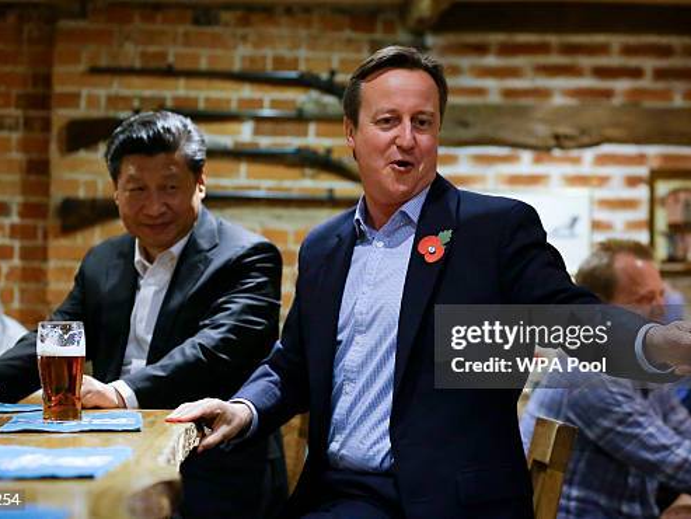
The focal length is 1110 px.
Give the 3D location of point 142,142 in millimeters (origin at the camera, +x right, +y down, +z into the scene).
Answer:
(-495, -285, 2713)

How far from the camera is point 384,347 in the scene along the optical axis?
1986mm

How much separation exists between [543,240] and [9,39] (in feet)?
11.8

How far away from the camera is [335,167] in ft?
15.6

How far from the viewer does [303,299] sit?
2163mm

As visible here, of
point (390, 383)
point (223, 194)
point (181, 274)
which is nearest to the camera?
point (390, 383)

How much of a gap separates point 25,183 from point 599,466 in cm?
305

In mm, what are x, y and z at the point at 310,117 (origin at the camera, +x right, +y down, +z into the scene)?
(-151, -612, 4779)

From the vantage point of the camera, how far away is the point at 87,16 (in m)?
4.78

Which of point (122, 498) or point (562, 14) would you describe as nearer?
point (122, 498)

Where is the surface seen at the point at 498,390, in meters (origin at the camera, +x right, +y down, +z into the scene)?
(0.27, 0.23, 1.94)

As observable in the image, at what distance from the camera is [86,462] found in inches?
55.0

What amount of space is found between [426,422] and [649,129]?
10.8 feet

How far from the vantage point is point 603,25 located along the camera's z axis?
4.86m

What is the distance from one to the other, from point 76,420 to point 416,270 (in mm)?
642

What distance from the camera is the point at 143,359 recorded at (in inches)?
106

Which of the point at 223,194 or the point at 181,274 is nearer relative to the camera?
the point at 181,274

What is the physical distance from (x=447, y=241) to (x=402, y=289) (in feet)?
0.39

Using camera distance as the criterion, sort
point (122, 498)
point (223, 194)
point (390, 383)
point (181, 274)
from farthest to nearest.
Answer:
1. point (223, 194)
2. point (181, 274)
3. point (390, 383)
4. point (122, 498)

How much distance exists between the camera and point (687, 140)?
4.86m

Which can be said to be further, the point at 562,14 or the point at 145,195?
the point at 562,14

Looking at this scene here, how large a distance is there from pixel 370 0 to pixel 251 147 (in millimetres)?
807

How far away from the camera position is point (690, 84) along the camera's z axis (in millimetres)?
4906
